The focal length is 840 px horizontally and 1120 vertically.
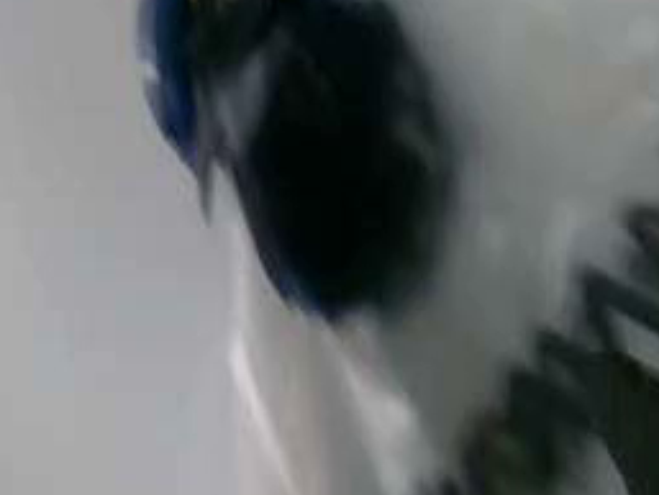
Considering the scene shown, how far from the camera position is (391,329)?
234mm

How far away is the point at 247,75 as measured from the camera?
0.215 metres

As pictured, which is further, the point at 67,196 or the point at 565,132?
the point at 67,196

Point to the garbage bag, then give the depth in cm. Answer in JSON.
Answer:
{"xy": [567, 483], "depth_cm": 22.5}

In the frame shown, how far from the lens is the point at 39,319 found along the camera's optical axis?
32.4cm

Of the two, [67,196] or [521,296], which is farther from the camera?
[67,196]

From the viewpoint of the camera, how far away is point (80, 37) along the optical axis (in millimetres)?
282

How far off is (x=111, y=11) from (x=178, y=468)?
4.99 inches

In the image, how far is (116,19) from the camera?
0.273 m

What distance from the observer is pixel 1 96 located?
1.001 feet

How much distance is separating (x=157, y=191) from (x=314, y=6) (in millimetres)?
93

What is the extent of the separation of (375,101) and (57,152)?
138 mm

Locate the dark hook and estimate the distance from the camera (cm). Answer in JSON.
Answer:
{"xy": [324, 121], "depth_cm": 21.5}

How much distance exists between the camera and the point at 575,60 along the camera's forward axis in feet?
0.672

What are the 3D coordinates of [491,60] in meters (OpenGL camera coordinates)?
(0.036, 0.032, -0.211)

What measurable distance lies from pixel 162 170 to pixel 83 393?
8.9 centimetres

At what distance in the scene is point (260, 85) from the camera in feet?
0.702

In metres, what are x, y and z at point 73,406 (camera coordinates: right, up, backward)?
(-0.105, -0.048, -0.328)
